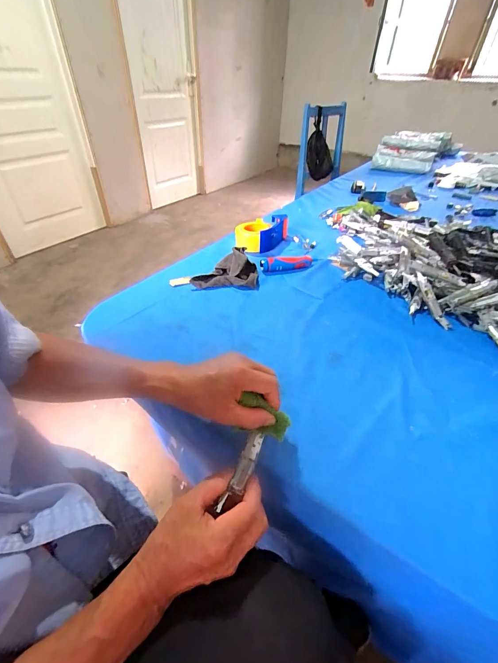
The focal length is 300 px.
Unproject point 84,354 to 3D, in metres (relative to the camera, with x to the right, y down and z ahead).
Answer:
(-0.201, 0.028, 0.364)

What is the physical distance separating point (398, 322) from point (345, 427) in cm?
26.9

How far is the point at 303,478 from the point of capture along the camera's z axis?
0.364 metres

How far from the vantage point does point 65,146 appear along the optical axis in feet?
6.767

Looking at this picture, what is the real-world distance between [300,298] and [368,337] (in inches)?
6.35

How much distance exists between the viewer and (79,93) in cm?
199.4

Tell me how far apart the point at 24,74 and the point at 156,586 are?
266.3 cm

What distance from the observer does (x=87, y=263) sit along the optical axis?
6.503 ft

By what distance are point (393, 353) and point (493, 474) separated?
0.209m

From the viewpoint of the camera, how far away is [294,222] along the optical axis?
991 mm

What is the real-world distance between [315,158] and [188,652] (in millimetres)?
2251

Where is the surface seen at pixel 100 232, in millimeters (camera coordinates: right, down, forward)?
(-1161, -777, 2338)

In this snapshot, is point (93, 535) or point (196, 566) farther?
point (93, 535)

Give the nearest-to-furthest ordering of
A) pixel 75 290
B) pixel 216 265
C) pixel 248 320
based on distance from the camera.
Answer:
pixel 248 320, pixel 216 265, pixel 75 290

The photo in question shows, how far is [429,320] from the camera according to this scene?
589 mm

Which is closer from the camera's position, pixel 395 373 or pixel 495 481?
pixel 495 481

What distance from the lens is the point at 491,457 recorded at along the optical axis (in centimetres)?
38.5

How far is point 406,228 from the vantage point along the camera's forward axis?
2.419 ft

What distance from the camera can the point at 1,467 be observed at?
0.273 metres

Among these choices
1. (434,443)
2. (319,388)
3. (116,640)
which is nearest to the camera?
(116,640)

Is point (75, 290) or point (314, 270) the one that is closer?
point (314, 270)

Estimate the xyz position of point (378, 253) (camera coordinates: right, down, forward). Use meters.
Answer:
(0.286, -0.174, 0.682)

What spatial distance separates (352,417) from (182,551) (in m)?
0.270
